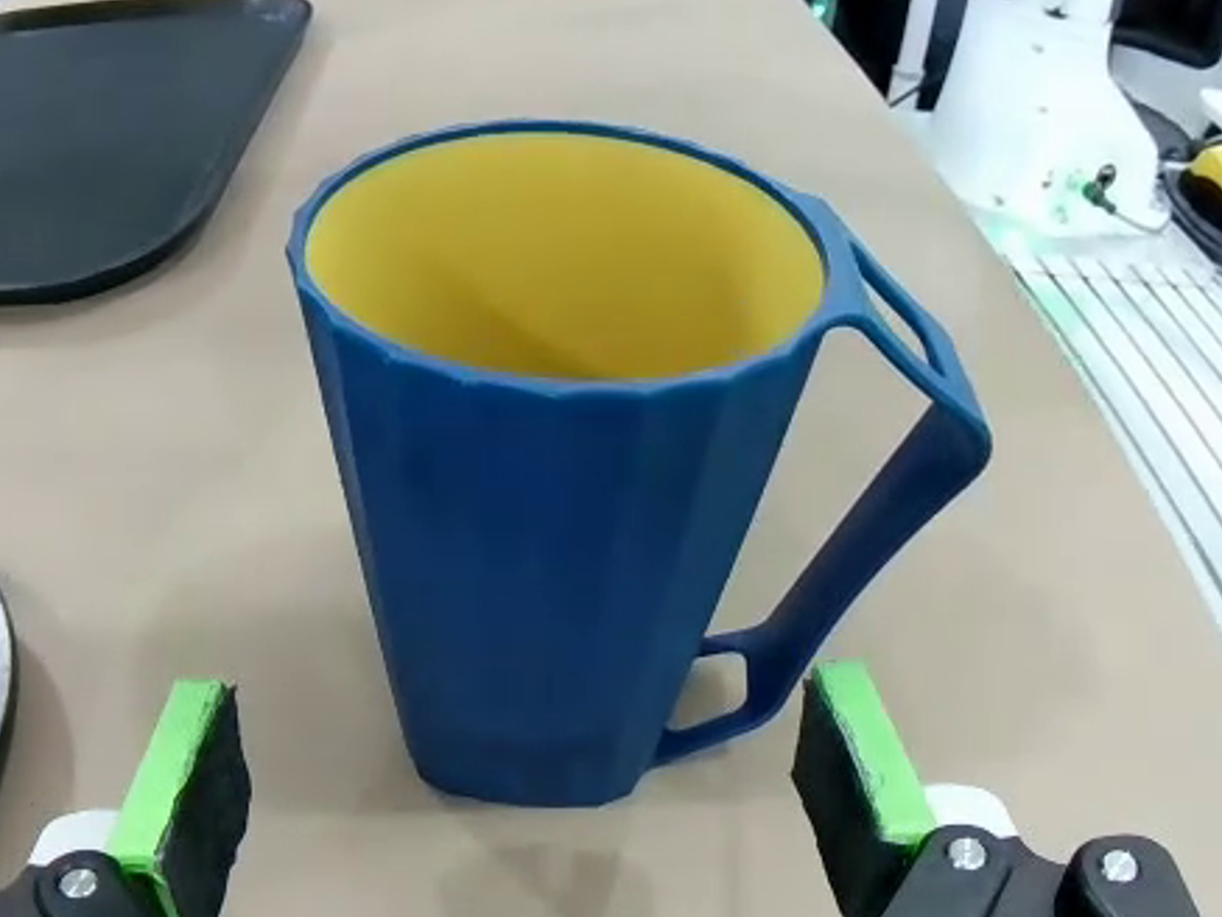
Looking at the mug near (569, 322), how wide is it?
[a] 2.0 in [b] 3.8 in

b

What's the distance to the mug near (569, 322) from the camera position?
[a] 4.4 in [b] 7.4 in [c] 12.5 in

b

